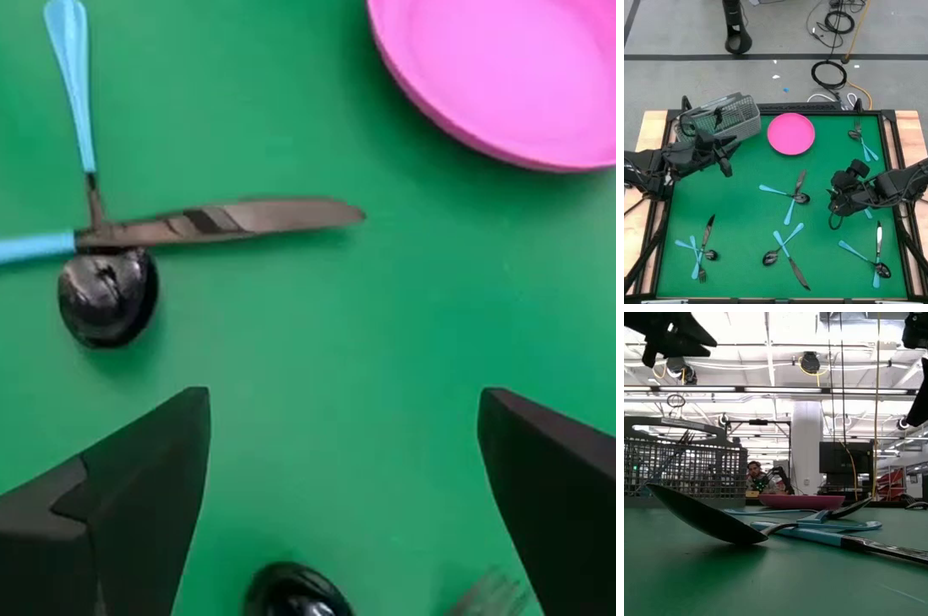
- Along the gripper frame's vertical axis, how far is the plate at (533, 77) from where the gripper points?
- up: 2.8 in
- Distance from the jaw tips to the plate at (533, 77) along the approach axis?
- 10.3 in
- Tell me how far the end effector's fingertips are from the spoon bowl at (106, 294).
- 5.3 in
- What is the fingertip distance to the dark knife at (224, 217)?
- 6.3 in
